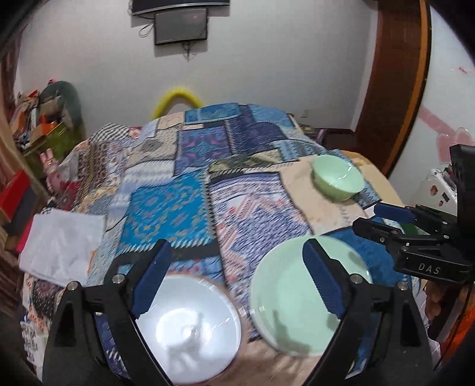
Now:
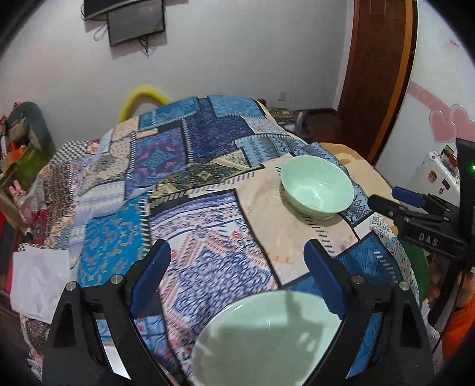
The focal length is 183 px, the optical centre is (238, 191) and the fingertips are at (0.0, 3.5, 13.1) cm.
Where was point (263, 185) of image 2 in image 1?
[299, 172]
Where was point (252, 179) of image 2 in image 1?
[291, 167]
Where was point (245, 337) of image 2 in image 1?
[291, 271]
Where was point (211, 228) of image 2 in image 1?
[262, 195]
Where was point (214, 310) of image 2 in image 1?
[267, 249]
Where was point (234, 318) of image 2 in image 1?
[281, 257]
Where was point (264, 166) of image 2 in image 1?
[299, 160]
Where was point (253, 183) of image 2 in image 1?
[292, 170]
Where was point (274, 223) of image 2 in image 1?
[308, 197]
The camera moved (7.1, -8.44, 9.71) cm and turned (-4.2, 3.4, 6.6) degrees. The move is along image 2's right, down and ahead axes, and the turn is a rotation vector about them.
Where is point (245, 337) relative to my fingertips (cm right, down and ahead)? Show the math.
Same point in image 1: (291, 271)
Lens distortion: too large to triangulate
Depth by eye ≈ 17.0 cm
Right of the camera ≈ 0.9 cm
Down from the camera ≈ 17.8 cm
Offset = (right, down, depth) - fingertips = (0.9, 17.8, 17.0) - (0.0, 3.5, 13.1) = (0.9, 14.3, 3.9) cm
Between the fingers? no
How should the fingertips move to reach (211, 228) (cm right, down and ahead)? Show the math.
Same point in image 1: (262, 195)
Lens distortion: small
Without the rotation = (262, 195) rotated by (4.2, -3.4, -6.6) degrees = (251, 179)
Parallax in y = 179 - 228 = -49 px
Pixels from centre = 179 - 191 = -12 px
Depth = (focal length * move down - pixels from centre * move ahead) / parallax = (183 * (-8.44) - (-12) * 9.71) / (-49) = (-1544.52 - (-116.52)) / (-49) = -1428 / (-49) = 29.1 cm
Right of the camera = (x - centre x) * depth / focal length = (211 - 238) * 29.1 / 183 = -4.3 cm
Down from the camera = (y - centre y) * depth / focal length = (228 - 191) * 29.1 / 183 = 5.9 cm
Offset = (right, down, depth) - fingertips = (-4.3, 5.9, 29.1) - (0.0, 3.5, 13.1) = (-4.3, 2.4, 16.0) cm
Between the fingers? no
